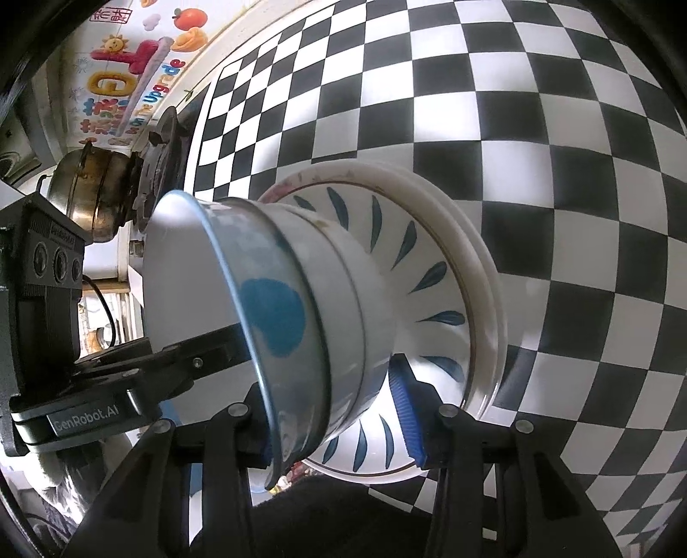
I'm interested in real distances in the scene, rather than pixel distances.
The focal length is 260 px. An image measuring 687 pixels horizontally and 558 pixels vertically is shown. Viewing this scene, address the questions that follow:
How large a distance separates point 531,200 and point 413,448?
13.6 centimetres

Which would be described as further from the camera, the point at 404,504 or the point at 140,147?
the point at 140,147

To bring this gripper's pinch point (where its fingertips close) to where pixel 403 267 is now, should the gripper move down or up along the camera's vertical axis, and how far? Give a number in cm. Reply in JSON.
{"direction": "up", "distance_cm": 4.9}

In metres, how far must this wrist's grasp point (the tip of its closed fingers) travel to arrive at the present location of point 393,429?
0.057

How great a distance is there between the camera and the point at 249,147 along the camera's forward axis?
251 millimetres

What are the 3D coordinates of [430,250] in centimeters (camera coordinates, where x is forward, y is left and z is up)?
(11.7, -4.2, 1.9)

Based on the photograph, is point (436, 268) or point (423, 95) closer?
point (436, 268)

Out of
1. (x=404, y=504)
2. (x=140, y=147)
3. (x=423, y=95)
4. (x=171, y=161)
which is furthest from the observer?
(x=140, y=147)

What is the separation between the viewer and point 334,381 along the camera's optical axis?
0.272ft

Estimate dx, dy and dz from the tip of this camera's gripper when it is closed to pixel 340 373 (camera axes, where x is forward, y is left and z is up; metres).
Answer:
(-0.044, 0.001, 0.010)

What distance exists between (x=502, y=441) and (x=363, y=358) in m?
0.058

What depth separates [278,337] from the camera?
67 millimetres

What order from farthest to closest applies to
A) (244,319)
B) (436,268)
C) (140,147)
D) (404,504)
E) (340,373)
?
(140,147) → (404,504) → (436,268) → (340,373) → (244,319)

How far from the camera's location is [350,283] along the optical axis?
9.5 cm

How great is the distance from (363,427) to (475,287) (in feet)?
0.372

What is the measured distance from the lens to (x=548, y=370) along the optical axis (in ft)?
0.363

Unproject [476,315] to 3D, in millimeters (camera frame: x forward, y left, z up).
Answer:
(100, -56, -10)

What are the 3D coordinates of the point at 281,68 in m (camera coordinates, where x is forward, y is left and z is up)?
(0.218, 0.068, 0.256)

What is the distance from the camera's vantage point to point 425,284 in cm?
12.7

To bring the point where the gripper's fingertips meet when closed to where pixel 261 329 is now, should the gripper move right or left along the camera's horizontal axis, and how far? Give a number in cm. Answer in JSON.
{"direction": "left", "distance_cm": 2.1}

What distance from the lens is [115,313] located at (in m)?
0.824

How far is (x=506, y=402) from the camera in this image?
0.415ft

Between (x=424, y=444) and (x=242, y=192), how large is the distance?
278mm

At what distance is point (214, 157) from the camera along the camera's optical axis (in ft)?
0.976

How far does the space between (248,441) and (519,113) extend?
0.209m

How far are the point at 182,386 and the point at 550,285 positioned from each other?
0.621 ft

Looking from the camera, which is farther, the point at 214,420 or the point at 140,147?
the point at 140,147
